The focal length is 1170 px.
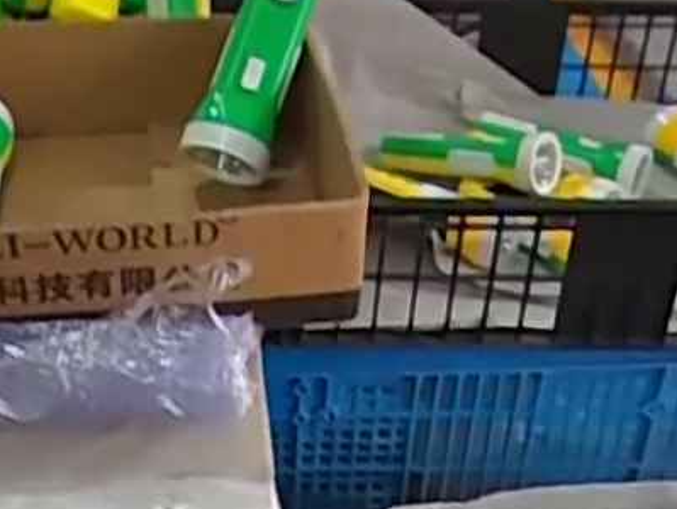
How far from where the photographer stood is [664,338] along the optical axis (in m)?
0.937

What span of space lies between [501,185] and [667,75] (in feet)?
1.088

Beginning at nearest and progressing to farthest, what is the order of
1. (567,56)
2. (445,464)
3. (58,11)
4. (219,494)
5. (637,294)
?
(219,494), (58,11), (637,294), (445,464), (567,56)

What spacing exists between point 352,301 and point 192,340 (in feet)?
0.372

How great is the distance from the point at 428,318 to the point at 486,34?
302 millimetres

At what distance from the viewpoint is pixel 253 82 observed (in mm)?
670

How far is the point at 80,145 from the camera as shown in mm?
717

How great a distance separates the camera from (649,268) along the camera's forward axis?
900mm

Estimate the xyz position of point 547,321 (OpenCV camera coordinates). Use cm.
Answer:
(16.8, 5.4, 96.2)

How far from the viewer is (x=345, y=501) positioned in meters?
1.015

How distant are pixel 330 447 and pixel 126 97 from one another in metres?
0.383

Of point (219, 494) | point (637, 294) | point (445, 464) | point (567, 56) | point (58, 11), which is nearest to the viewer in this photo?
point (219, 494)

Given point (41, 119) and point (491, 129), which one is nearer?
point (41, 119)

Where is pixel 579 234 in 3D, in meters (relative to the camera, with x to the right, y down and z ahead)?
(0.173, -0.014, 0.859)

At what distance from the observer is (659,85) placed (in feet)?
4.225

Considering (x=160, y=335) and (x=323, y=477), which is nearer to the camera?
(x=160, y=335)

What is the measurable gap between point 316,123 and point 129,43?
12.6 centimetres

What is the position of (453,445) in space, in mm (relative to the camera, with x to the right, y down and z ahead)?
(97, 161, 1006)

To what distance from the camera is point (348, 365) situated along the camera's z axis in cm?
92.3

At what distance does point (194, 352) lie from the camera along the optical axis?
54.0 cm

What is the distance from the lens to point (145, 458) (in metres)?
0.533

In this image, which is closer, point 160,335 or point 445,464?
point 160,335

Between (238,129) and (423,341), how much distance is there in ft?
1.072
